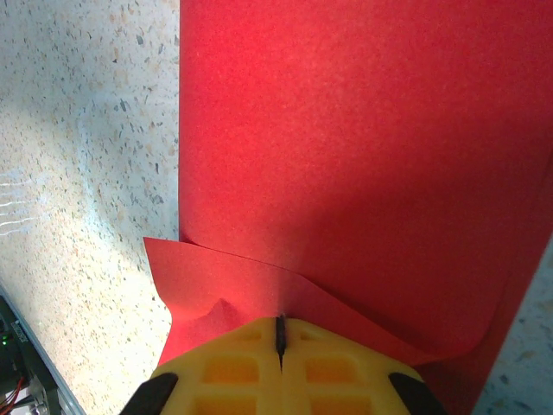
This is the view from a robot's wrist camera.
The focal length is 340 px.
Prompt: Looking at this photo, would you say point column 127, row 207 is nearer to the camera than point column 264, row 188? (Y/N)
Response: N.

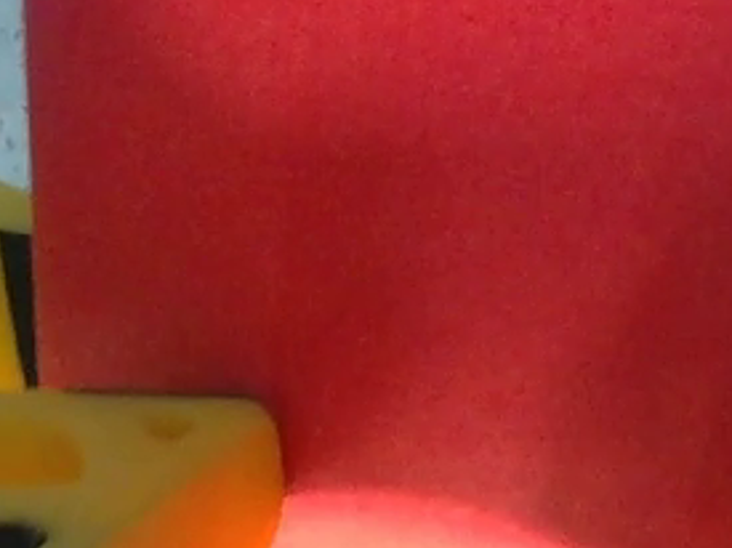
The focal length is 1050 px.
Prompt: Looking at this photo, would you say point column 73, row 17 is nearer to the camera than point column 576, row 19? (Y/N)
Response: N.

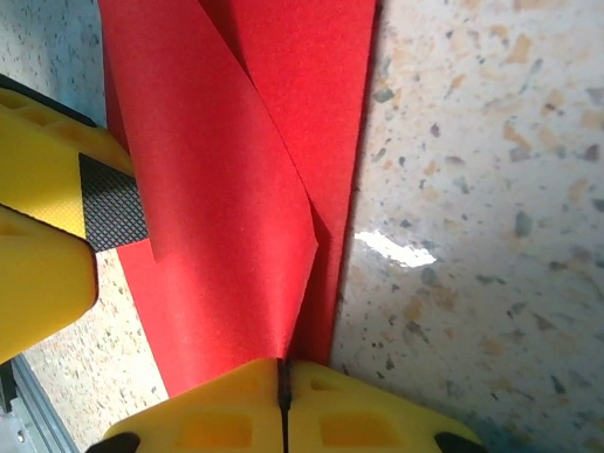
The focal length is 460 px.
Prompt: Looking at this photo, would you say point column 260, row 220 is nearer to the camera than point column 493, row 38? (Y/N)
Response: N.

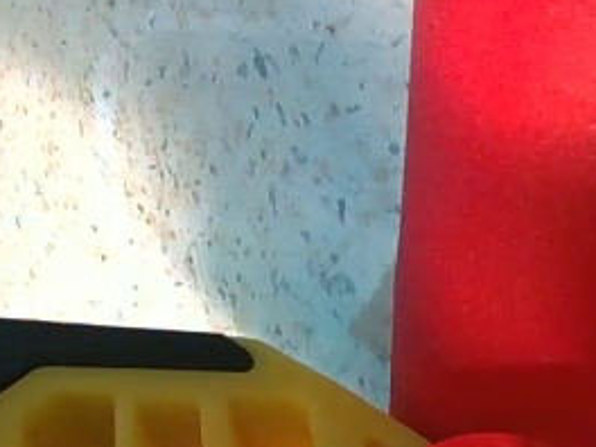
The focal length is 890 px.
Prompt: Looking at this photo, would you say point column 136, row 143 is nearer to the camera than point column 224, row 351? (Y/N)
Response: N.

